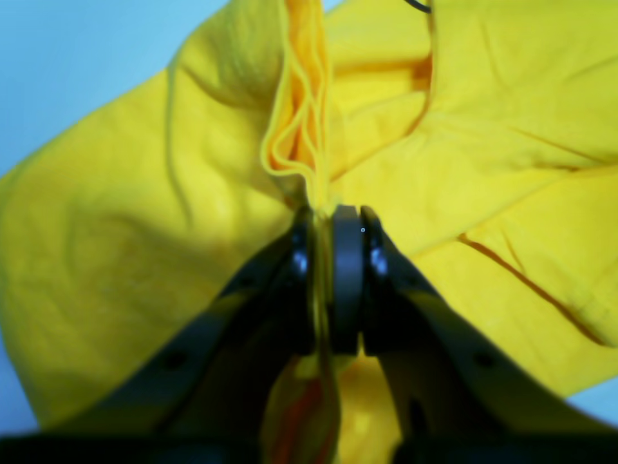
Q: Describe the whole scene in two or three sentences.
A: Crumpled yellow fabric fills most of the view, with a light blue surface showing at the corners. Two dark gripper fingers reach in from the bottom and hold a raised fold of the fabric between their tips. The fingers look blurry toward the bottom of the picture.
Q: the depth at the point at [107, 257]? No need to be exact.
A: 16 cm
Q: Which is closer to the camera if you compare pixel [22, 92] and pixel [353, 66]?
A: pixel [353, 66]
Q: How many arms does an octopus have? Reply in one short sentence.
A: An octopus has eight arms.
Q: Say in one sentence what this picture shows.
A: A dark gripper is pinching a fold of bright yellow cloth that lies on a pale blue surface.
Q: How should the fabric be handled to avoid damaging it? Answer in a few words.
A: Grip it gently, without yanking.
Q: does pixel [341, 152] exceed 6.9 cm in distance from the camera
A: yes
